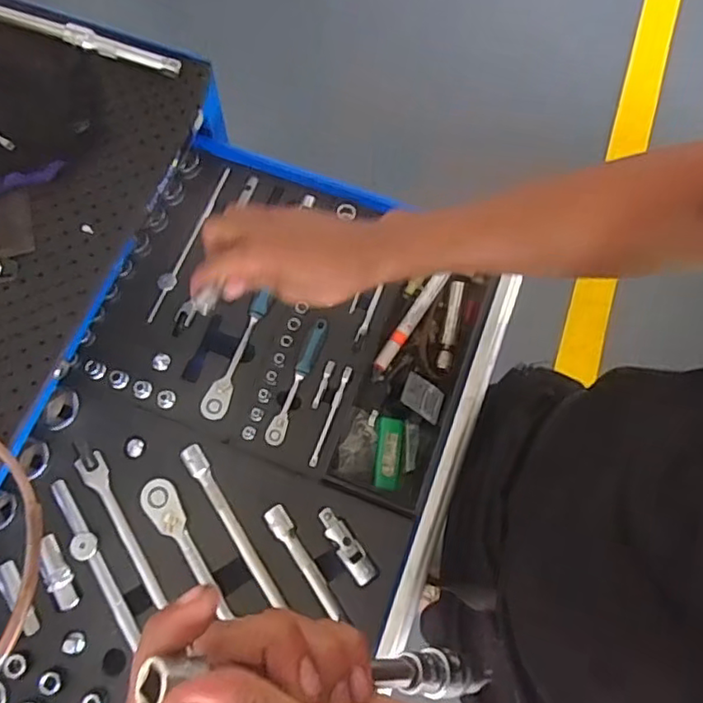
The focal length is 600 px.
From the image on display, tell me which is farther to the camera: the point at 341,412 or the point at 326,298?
the point at 341,412

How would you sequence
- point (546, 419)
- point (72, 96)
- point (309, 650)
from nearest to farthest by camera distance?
1. point (309, 650)
2. point (546, 419)
3. point (72, 96)

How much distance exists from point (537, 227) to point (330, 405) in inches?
9.99

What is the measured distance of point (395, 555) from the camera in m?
0.544

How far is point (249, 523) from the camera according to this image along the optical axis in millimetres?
547

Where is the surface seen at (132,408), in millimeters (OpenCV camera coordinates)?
(-213, 55, 573)

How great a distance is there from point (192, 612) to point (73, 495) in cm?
39.9

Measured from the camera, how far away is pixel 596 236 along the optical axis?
429mm

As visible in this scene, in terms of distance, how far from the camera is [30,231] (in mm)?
535

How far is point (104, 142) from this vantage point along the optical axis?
55.9 centimetres

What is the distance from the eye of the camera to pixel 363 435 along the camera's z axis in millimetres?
594

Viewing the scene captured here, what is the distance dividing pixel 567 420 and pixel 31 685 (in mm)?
486

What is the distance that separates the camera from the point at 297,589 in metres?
0.531

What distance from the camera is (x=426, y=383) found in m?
0.604

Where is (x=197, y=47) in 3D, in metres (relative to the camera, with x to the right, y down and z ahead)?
(-0.597, -1.178, 2.259)

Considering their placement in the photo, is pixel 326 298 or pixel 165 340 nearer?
pixel 326 298

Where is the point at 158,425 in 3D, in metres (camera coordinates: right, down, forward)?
(-0.185, 0.071, 0.570)

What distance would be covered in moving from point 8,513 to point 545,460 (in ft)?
1.551

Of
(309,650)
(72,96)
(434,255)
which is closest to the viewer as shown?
(309,650)

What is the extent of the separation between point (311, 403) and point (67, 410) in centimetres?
24.2

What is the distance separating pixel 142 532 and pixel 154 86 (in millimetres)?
435

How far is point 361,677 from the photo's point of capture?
0.804 feet

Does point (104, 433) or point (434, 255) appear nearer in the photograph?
point (434, 255)
